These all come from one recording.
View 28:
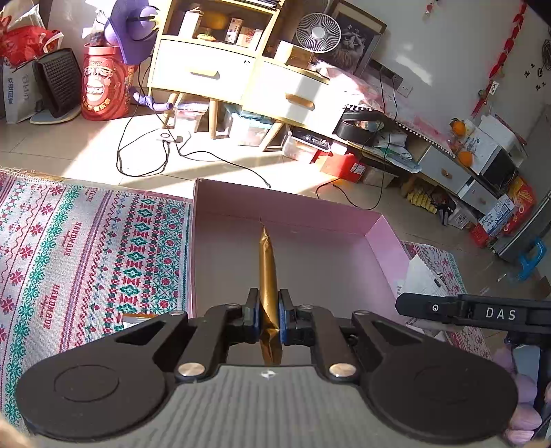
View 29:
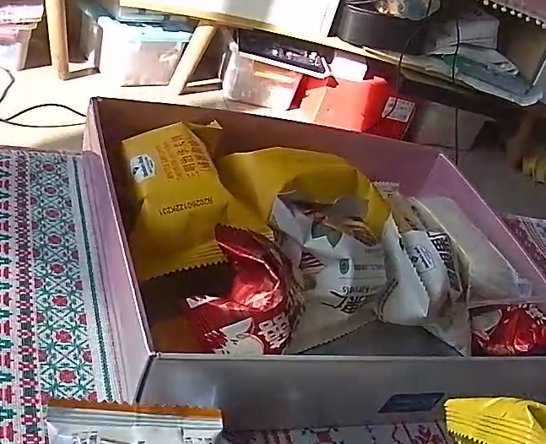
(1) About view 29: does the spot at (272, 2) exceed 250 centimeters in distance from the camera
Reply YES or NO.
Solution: NO
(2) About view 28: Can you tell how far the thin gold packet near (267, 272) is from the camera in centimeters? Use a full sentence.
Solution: From the lens, the thin gold packet near (267, 272) is about 13.2 centimeters away.
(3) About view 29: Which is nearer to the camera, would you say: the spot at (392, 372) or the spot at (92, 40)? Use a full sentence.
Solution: When the spot at (392, 372) and the spot at (92, 40) are compared by distance to the camera, the closer is the spot at (392, 372).
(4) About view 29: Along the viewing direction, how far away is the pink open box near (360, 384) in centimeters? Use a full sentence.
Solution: In camera coordinates, the pink open box near (360, 384) has a depth of 24.6 centimeters.
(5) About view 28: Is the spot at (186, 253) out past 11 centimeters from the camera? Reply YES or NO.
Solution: YES
